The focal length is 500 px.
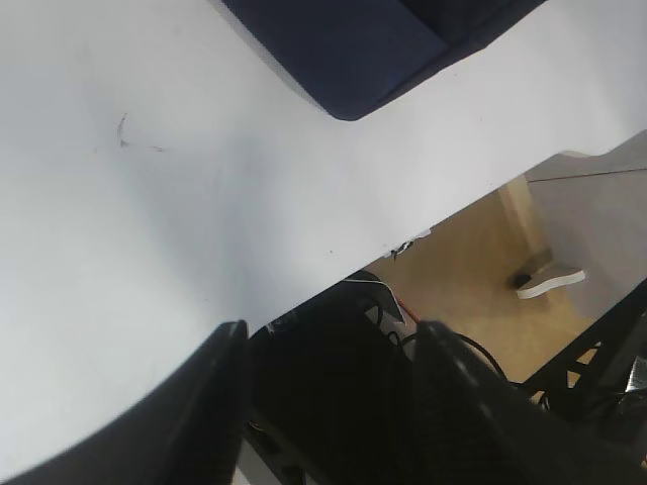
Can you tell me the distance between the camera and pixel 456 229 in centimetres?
129.3

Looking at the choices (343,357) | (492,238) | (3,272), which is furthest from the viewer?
(492,238)

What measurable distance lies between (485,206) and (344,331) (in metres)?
0.653

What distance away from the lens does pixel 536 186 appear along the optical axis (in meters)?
1.292

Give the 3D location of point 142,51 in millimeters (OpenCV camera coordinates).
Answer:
(-113, -109, 311)

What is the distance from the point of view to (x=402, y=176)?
385 mm

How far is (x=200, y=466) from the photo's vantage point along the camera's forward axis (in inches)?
3.13

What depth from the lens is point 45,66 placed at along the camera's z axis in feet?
0.954

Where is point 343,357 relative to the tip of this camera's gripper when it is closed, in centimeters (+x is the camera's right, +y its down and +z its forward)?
(2.9, 18.0, 68.2)

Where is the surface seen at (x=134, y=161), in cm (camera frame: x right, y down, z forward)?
(-11.7, -4.0, 31.0)

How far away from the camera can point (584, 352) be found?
54.8cm

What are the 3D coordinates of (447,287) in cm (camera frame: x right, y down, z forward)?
(32.1, 16.0, 129.3)

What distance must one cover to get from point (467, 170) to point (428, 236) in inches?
34.04

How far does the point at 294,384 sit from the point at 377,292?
1.208 feet

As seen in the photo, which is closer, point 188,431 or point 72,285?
point 188,431

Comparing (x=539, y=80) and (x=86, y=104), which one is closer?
(x=86, y=104)

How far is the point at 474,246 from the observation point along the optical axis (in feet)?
4.333

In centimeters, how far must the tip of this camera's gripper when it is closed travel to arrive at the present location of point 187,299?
22.2

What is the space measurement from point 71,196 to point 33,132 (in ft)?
0.134

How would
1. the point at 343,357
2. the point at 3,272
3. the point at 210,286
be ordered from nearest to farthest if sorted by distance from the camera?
the point at 3,272 < the point at 210,286 < the point at 343,357

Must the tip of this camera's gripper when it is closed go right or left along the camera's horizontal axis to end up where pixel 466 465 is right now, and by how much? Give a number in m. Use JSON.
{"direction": "right", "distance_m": 0.021}

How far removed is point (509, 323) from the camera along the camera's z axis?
138.1 centimetres

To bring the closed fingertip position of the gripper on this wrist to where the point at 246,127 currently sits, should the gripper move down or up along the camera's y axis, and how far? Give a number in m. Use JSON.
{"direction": "up", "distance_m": 0.098}

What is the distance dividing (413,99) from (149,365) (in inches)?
10.55

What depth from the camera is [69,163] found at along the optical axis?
296 mm

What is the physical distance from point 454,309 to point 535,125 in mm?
936

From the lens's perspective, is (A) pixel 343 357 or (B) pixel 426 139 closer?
(B) pixel 426 139
